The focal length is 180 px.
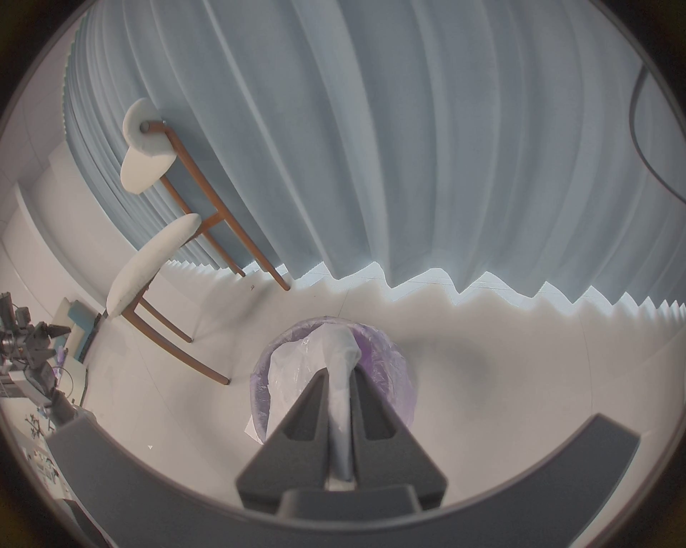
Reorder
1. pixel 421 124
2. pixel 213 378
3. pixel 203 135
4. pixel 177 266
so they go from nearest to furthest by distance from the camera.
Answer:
pixel 421 124 < pixel 203 135 < pixel 213 378 < pixel 177 266

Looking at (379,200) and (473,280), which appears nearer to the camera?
(379,200)

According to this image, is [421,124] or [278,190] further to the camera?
[278,190]

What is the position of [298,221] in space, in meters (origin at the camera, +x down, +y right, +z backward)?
(-0.177, -0.147, -0.595)

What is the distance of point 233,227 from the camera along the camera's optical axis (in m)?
0.515

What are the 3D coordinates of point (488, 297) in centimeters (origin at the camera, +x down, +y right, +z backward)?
(7.1, 45.1, -47.8)

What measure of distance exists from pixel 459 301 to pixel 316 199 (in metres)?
0.509

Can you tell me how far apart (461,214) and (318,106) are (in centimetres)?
39.6

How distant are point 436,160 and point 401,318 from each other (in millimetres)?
428

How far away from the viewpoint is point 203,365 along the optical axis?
44.9 centimetres

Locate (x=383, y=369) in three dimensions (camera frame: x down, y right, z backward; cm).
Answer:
(13.0, 5.6, -23.4)

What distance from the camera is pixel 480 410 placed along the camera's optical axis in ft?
0.986

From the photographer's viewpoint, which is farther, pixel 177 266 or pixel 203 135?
pixel 177 266

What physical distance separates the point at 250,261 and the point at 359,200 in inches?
26.57

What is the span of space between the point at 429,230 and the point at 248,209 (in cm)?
53.8

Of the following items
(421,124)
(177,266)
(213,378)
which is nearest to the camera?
(421,124)

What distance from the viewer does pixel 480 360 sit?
37.8cm

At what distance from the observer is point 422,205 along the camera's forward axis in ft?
1.331

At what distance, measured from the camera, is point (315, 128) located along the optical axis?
1.104ft

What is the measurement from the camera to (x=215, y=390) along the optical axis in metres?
0.507

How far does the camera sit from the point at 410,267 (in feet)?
1.761

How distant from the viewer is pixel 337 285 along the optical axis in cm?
69.1

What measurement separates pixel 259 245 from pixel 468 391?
0.753 meters
